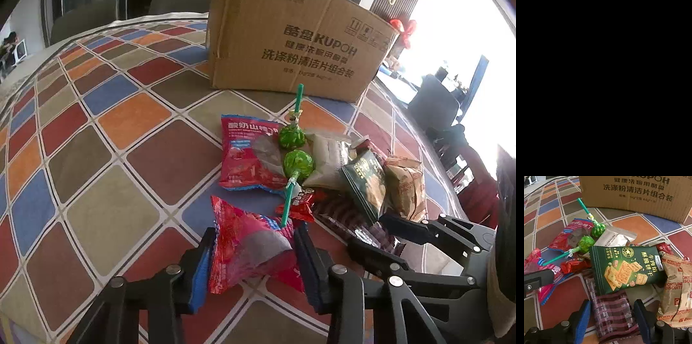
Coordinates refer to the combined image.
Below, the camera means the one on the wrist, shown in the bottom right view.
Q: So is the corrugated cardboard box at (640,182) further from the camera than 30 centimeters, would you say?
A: No
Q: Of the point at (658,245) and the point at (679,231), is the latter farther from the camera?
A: Yes
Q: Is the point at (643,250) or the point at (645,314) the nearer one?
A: point at (645,314)
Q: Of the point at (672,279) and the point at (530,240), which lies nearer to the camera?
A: point at (672,279)
